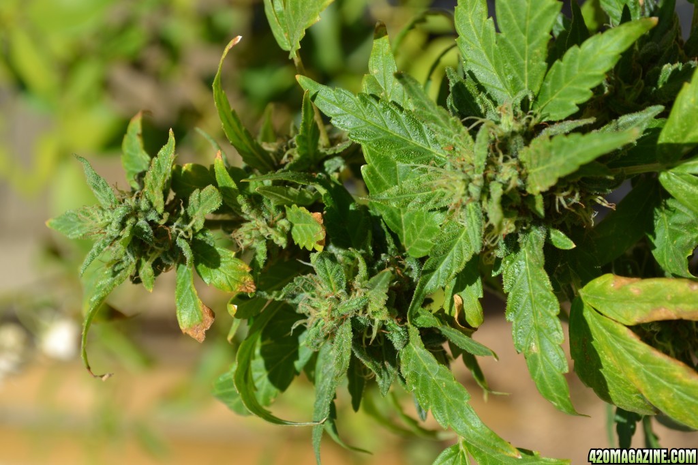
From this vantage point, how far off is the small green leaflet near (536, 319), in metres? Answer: 0.230 m
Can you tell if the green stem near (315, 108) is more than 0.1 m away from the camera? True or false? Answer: true
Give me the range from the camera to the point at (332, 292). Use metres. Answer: 0.235 m
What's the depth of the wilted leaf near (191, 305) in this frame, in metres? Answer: 0.243 m
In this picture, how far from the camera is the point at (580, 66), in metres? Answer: 0.219 m
